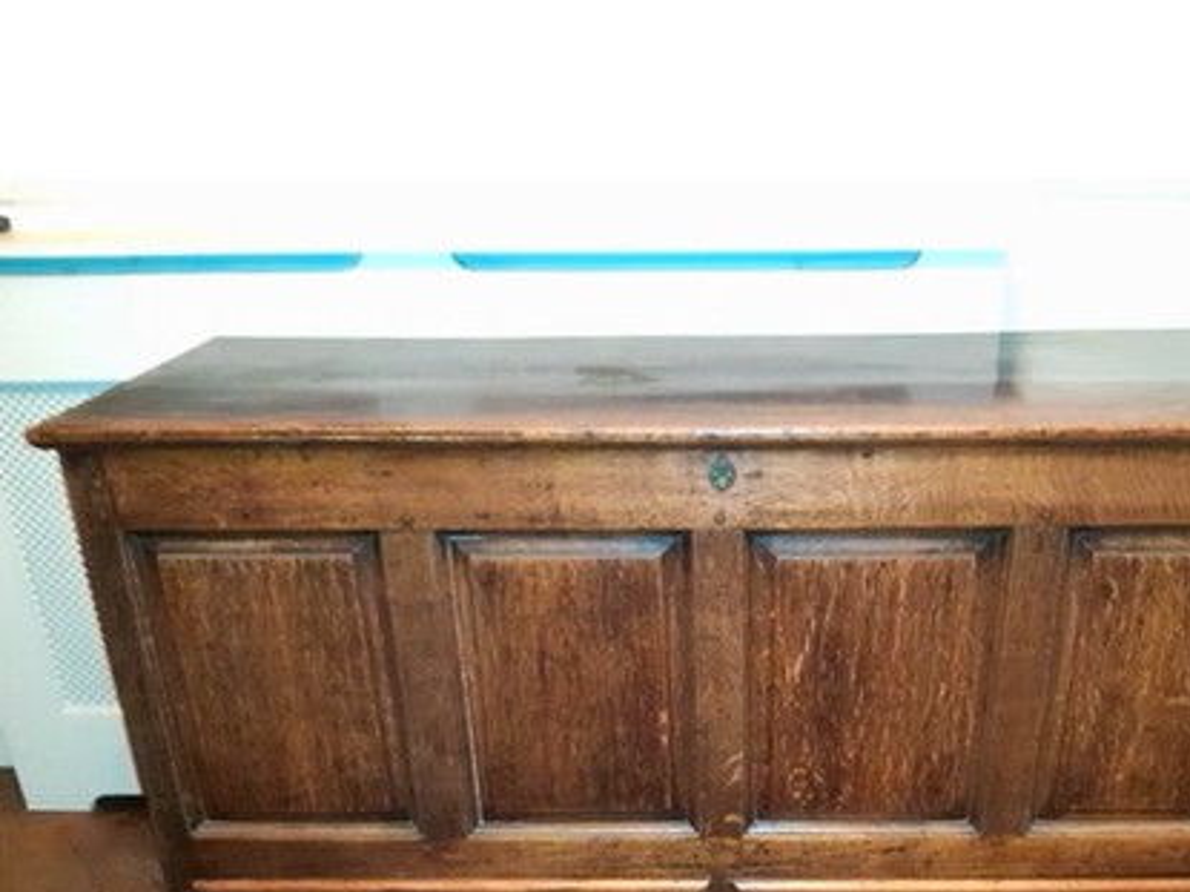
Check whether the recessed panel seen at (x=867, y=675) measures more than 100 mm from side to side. yes
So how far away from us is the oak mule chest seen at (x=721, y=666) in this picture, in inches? ~61.0 in
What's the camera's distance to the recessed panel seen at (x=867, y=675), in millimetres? ~1564 mm
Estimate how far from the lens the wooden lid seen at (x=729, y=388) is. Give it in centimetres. ~156.7 cm
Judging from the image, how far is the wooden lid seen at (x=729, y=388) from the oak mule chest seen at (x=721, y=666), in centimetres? ~31.0 cm
